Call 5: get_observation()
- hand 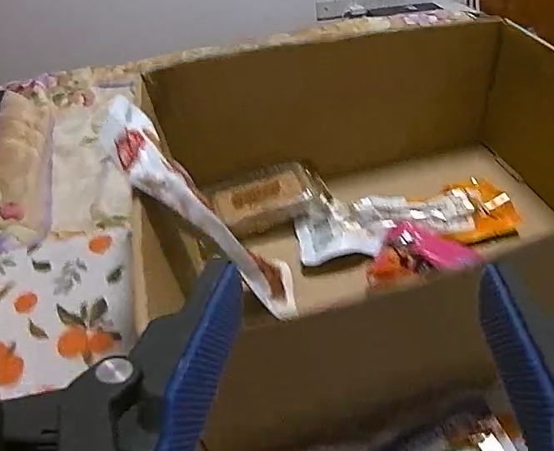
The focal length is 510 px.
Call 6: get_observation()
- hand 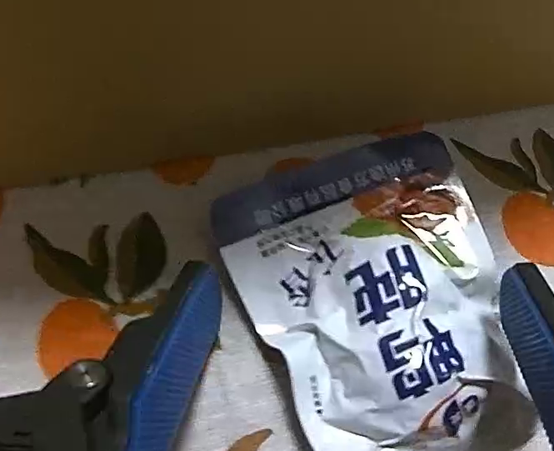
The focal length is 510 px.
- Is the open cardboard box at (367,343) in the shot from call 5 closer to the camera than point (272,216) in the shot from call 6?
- no
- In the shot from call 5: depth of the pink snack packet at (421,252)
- around 31.9 centimetres
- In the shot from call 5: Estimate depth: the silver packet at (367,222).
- around 36.4 centimetres
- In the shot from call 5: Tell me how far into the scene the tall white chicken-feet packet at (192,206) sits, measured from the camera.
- around 26.9 centimetres
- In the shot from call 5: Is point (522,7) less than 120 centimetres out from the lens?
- no
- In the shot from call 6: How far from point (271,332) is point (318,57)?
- around 6.6 centimetres
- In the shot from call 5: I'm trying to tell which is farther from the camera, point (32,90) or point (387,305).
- point (32,90)
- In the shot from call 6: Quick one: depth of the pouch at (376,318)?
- around 11.1 centimetres
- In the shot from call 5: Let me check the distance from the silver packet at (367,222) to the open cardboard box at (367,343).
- around 17.2 centimetres
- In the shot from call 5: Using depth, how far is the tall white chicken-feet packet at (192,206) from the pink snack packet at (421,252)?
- around 14.7 centimetres
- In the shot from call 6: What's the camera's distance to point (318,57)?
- around 12.0 centimetres
